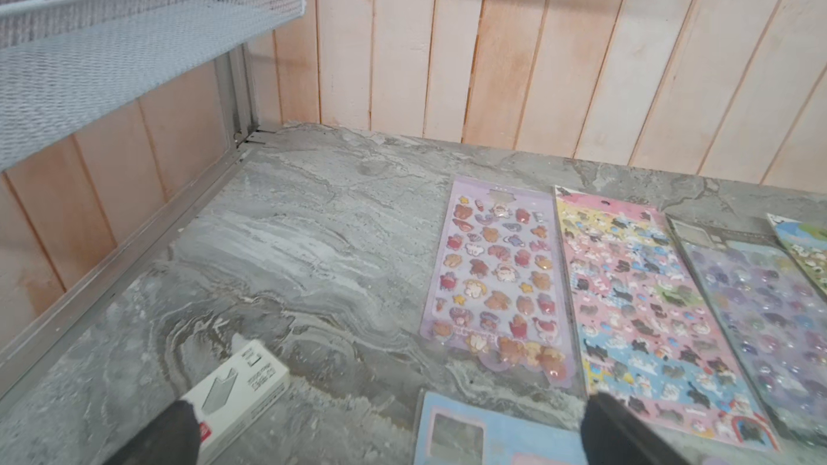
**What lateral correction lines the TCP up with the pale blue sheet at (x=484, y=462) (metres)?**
0.045 m right to line up with the pale blue sheet at (x=484, y=462).

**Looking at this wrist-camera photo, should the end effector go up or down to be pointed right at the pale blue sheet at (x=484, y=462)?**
Move down in the image.

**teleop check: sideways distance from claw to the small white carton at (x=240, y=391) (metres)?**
Looks like 0.078 m left.

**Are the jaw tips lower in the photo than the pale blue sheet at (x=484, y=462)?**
No.

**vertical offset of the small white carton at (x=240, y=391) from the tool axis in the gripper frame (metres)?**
The up/down offset of the small white carton at (x=240, y=391) from the tool axis, in the tool frame, is 0.092 m down.

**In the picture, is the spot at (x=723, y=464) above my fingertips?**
No.

